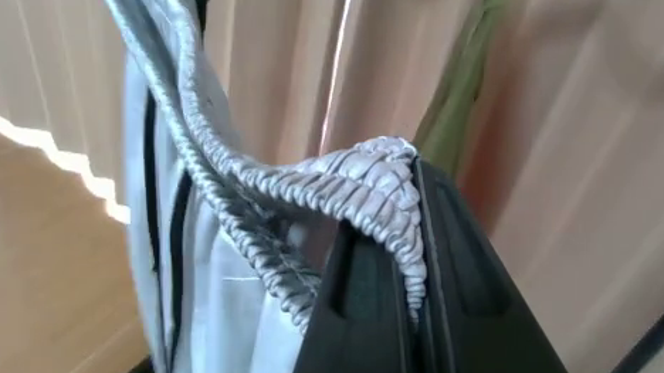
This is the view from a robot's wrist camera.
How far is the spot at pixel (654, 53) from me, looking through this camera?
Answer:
~57 cm
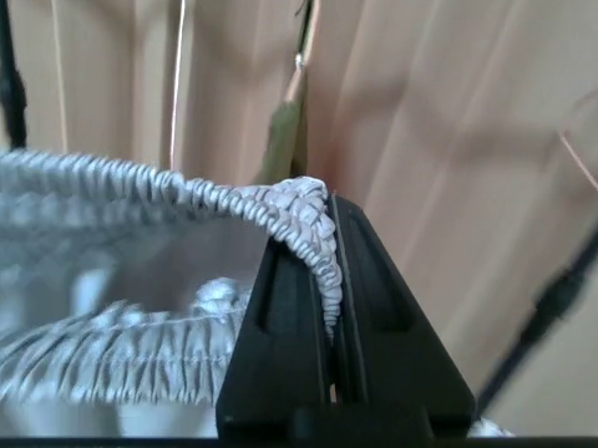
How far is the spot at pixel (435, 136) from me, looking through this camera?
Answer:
~61 cm
